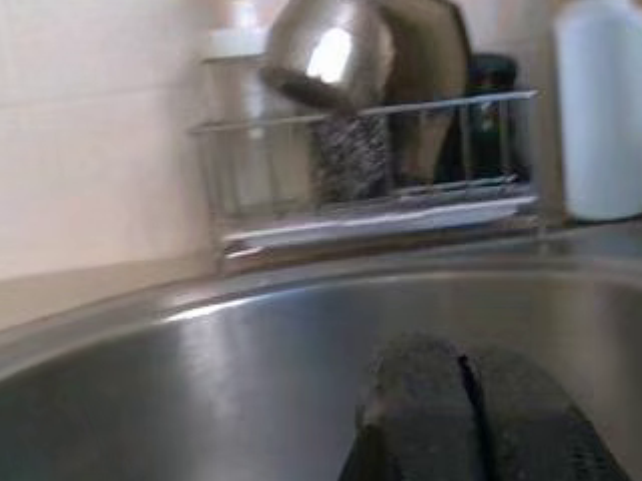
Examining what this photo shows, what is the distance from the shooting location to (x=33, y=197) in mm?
532

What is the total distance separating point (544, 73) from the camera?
1.588 feet

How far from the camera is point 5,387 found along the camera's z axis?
367 mm

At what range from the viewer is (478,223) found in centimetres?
46.5

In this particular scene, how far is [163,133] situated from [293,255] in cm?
12.4

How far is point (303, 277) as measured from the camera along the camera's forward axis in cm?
45.1

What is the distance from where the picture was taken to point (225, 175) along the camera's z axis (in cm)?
48.6

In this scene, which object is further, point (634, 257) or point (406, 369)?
point (634, 257)

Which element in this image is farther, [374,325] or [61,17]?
[61,17]

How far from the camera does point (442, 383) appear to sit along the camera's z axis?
0.077m

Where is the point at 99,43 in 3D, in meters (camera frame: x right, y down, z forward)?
(-0.132, -0.118, 0.513)

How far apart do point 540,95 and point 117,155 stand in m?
0.263

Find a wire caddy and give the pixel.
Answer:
[364, 163]

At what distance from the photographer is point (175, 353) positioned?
42.0 centimetres

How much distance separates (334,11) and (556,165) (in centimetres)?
26.0

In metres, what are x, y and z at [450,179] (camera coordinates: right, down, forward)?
(0.074, -0.035, 0.465)

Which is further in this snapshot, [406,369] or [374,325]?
[374,325]
